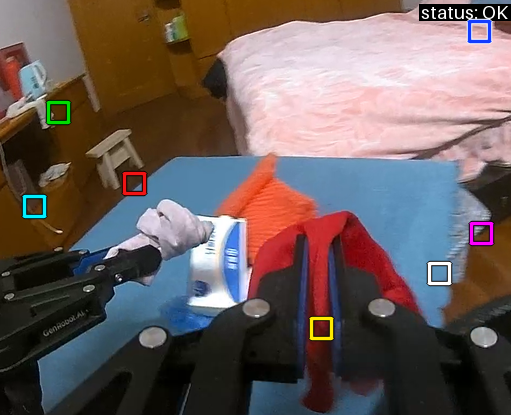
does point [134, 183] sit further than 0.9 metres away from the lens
yes
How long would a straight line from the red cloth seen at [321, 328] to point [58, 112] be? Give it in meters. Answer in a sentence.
I get 2.10 metres.
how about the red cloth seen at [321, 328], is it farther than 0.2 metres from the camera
no
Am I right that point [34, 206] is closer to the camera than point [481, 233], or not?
no
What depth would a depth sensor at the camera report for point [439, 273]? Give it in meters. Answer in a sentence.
Point [439, 273] sits about 0.32 metres away.
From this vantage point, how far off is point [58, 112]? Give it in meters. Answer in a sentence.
It's about 1.69 metres away.
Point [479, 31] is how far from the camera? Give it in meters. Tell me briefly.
Roughly 1.10 metres from the viewpoint.
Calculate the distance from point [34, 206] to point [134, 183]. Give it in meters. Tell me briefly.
Roughly 0.70 metres in a straight line.
